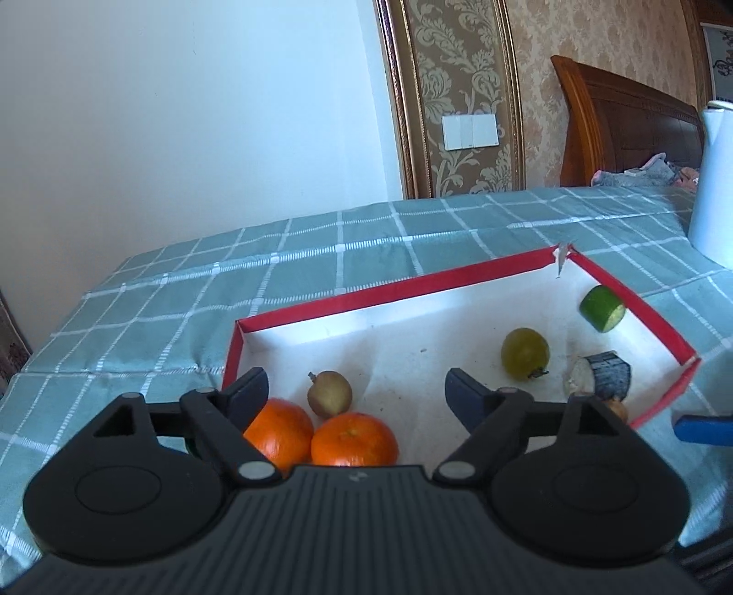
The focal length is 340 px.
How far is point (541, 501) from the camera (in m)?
0.045
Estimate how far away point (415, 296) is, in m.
0.288
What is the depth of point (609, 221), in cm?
41.8
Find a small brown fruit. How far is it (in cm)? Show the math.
Pixel: (330, 393)
Edges: (306, 397), (352, 392)
Size in the image = sqrt((352 - 306)^2 + (397 - 392)^2) = 46 px
Physical size: about 2.9 cm
Depth = focal length * physical size / size in the image = 340 * 2.9 / 46 = 21.4 cm
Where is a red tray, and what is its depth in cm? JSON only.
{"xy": [389, 286], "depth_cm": 28.4}
